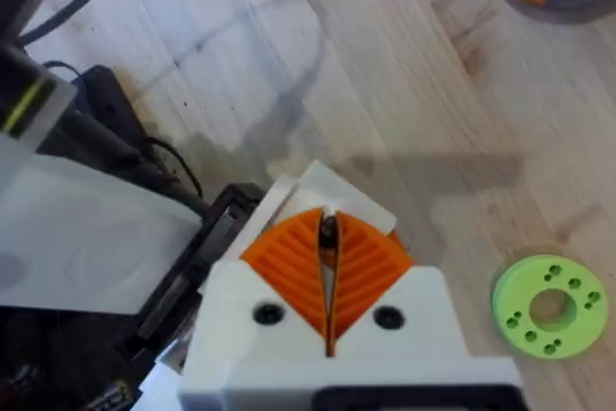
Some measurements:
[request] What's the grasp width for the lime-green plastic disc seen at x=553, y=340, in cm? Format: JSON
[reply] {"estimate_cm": 9.3}
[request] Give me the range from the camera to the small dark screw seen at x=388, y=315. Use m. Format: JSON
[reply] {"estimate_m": 0.118}
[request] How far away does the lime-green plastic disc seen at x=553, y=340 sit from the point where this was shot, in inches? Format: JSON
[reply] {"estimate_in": 14.0}
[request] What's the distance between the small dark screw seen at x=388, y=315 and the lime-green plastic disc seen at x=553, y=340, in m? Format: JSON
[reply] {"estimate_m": 0.313}
